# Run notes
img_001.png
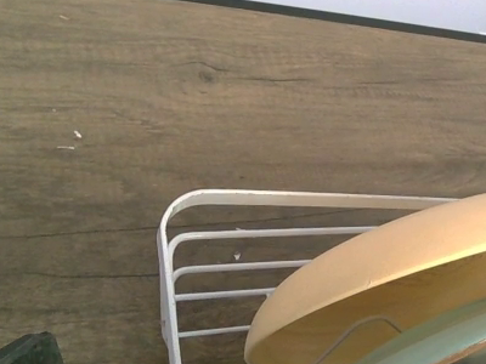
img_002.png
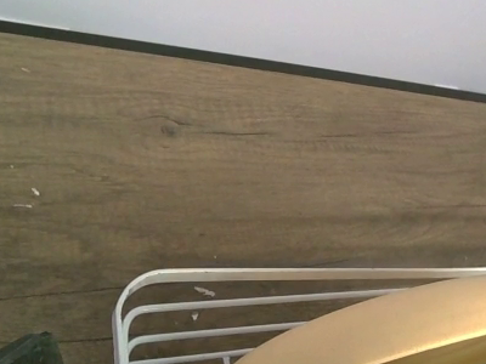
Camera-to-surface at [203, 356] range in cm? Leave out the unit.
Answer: 30.9
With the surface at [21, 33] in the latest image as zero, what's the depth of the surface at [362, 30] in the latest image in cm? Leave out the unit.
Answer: 11.9
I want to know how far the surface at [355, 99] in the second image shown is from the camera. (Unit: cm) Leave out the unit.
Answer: 53.8
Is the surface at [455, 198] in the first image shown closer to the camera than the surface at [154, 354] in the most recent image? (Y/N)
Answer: N
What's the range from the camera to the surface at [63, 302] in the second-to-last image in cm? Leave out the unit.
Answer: 27.6
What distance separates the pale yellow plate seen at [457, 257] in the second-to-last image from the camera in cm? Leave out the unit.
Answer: 13.6
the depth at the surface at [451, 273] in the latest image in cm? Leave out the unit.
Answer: 43.6
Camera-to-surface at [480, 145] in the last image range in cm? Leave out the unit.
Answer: 58.5
